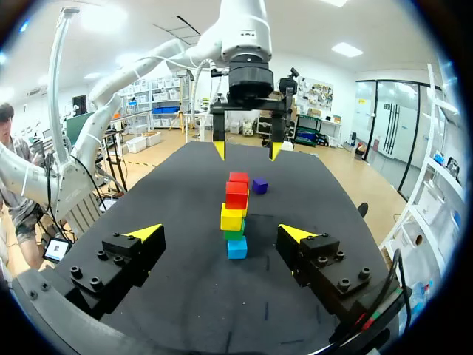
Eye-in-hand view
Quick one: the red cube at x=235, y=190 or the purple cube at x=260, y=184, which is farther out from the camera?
The purple cube

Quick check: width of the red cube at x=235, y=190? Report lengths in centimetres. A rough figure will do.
3 cm

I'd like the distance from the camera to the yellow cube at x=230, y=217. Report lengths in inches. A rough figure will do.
8 in

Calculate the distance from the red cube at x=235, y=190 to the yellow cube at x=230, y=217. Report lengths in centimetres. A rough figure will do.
4 cm

